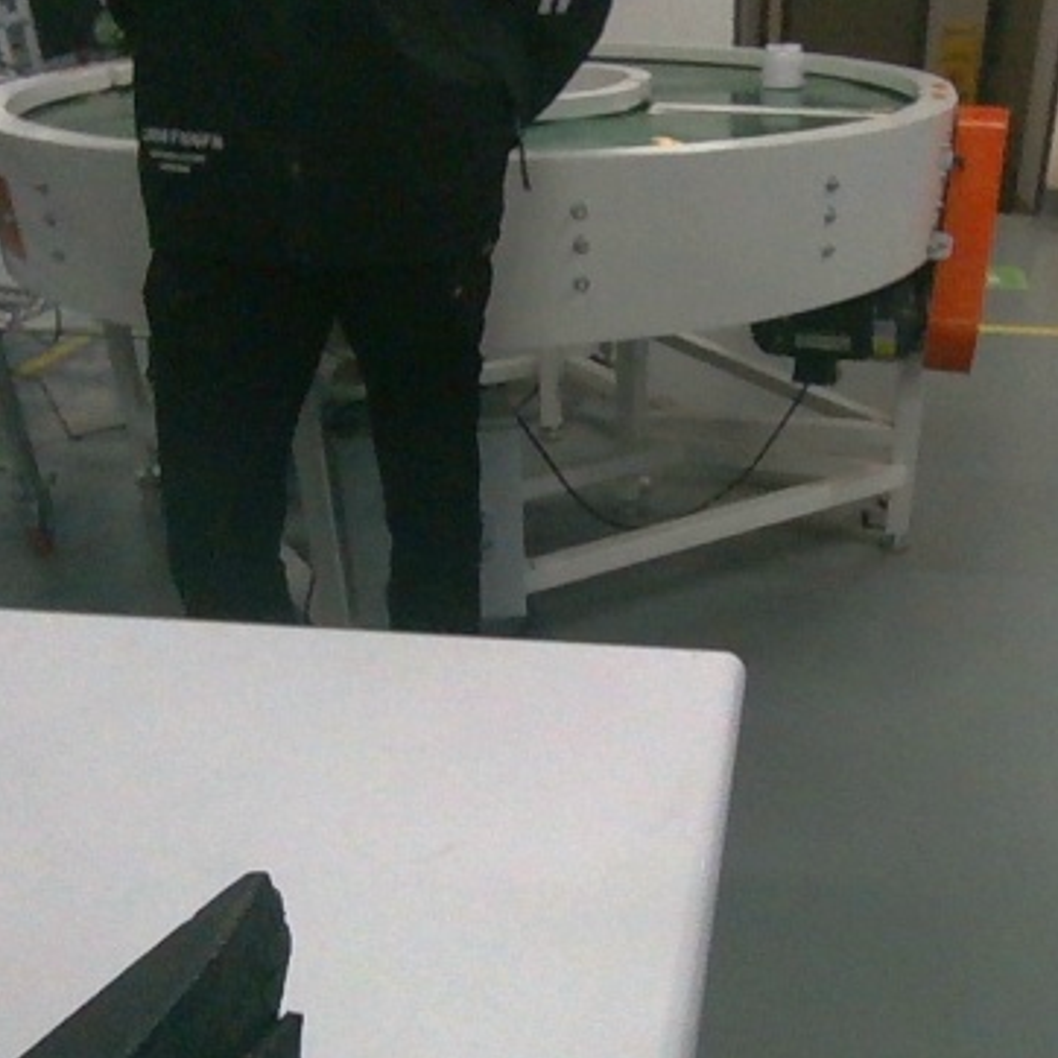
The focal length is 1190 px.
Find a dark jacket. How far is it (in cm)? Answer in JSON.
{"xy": [340, 59], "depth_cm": 115.4}
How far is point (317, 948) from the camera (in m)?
0.445
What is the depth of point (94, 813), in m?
0.515
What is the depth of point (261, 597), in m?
1.402
